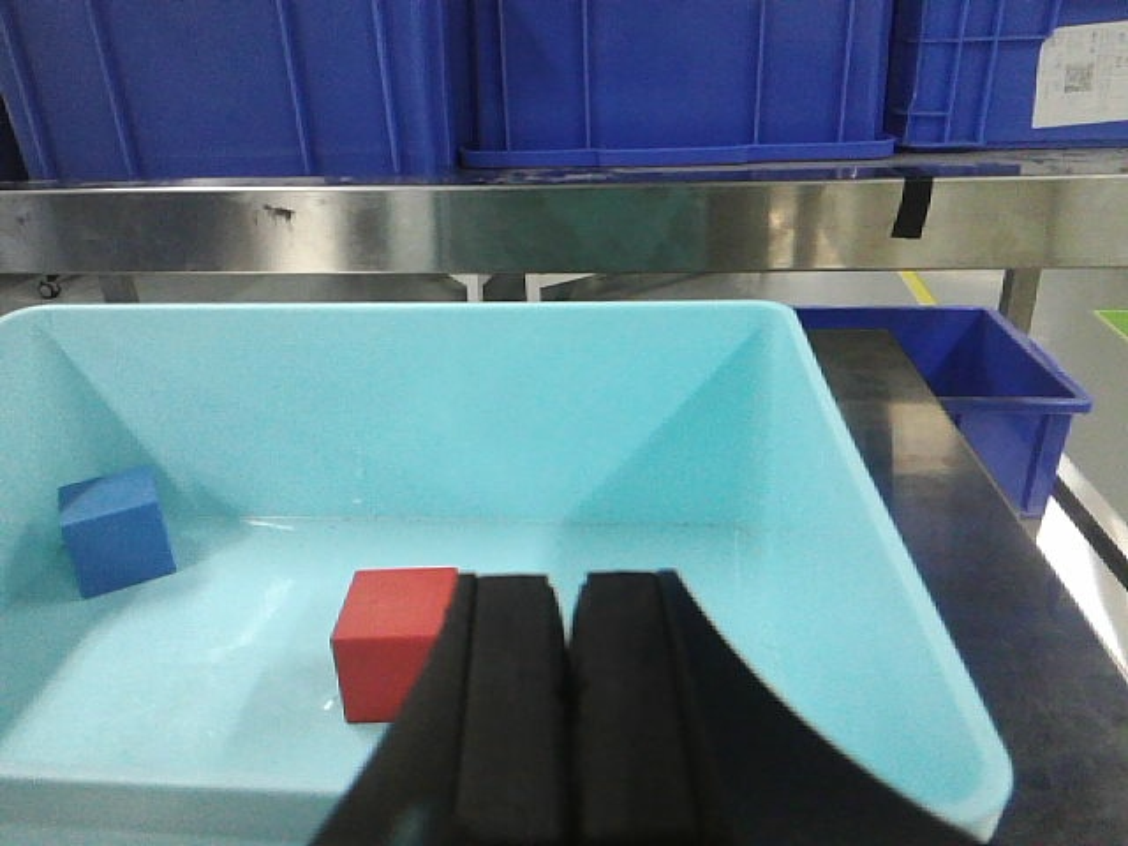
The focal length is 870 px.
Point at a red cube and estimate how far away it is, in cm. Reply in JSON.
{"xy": [390, 624], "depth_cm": 26.8}
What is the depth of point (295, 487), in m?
0.38
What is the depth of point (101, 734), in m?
0.28
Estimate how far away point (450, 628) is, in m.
0.10
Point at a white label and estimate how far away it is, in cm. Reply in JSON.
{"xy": [1083, 62], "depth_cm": 68.8}
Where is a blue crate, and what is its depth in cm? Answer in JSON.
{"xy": [586, 80], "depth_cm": 70.3}
